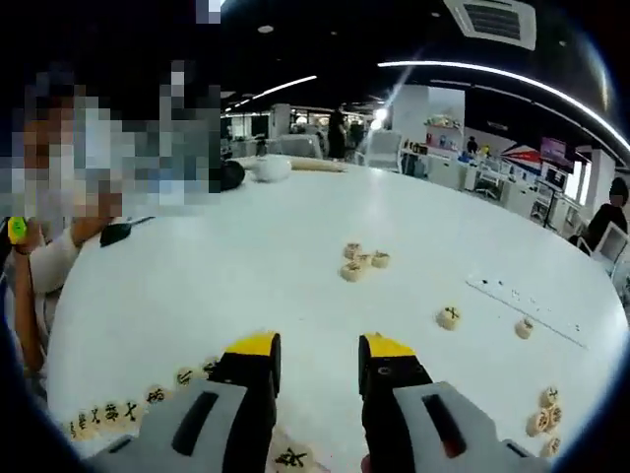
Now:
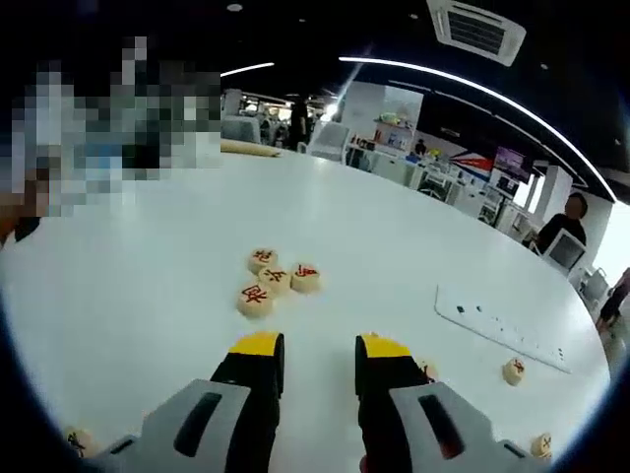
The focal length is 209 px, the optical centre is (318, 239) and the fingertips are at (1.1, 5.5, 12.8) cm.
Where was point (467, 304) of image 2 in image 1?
[492, 279]
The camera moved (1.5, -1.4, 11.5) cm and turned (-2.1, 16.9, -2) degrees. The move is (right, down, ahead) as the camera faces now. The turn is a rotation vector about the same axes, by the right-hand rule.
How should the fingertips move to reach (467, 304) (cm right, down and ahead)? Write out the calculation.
Match in image 1: (492, 279)
Lens distortion: too large to triangulate
Depth by eye ≈ 18.5 cm
Right of the camera ≈ 17.0 cm
Down from the camera ≈ 7.4 cm
Offset = (right, down, depth) - fingertips = (17.0, 7.4, 18.5) - (1.1, 5.5, 12.8) = (15.9, 1.9, 5.7) cm
Between the fingers? no
